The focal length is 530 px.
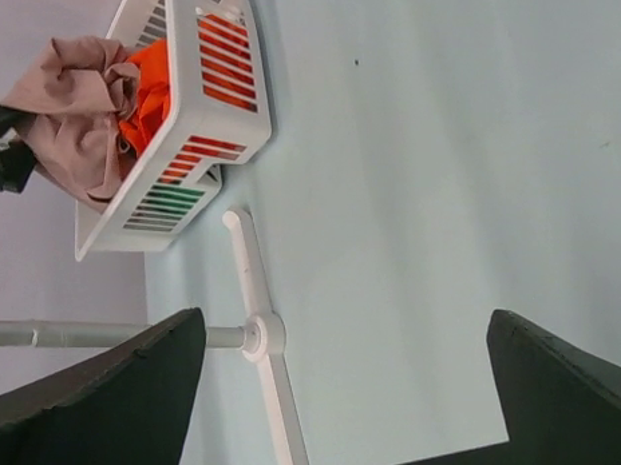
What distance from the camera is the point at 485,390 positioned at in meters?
0.380

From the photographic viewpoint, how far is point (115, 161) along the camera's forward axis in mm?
706

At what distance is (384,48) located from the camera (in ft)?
1.726

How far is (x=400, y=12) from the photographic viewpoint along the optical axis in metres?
0.514

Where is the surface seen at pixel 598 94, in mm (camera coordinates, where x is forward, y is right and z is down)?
(339, 192, -93)

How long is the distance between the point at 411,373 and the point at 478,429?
0.079 meters

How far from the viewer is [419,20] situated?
0.491 meters

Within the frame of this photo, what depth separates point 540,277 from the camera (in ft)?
1.167

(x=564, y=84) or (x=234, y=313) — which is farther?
(x=234, y=313)

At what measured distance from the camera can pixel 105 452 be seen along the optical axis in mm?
92

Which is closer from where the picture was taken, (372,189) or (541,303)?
(541,303)

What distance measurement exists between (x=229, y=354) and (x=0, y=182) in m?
0.354

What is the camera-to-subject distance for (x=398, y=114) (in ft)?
1.636

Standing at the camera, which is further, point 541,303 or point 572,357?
point 541,303

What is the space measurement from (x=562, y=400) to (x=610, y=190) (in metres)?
0.276

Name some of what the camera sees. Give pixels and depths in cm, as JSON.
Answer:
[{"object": "table", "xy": [519, 142], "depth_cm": 38.5}, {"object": "basket", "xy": [218, 75], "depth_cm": 64.1}]

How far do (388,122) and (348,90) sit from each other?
0.081 metres

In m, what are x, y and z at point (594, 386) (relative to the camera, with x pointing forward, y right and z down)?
(0.086, 0.050, 0.027)
